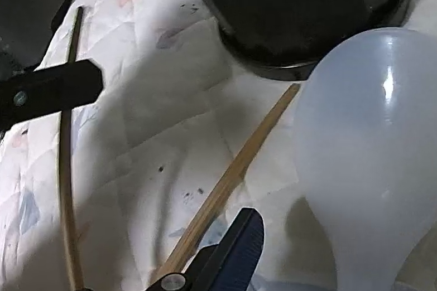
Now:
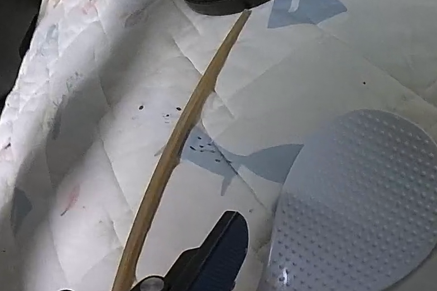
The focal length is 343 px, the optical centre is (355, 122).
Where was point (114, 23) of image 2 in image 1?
[147, 35]
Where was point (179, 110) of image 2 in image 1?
[202, 193]
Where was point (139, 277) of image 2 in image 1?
out of view
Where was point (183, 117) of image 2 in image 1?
[205, 203]
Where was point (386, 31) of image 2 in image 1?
out of view
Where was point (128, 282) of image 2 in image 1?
out of view
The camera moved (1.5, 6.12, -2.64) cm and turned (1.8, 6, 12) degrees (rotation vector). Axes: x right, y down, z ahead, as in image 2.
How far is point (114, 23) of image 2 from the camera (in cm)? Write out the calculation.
In image 1: (147, 35)
Lens distortion: too large to triangulate
Estimated depth ≈ 23.1 cm
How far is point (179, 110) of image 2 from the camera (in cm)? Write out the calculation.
In image 1: (202, 193)
Lens distortion: too large to triangulate
Estimated depth ≈ 17.0 cm
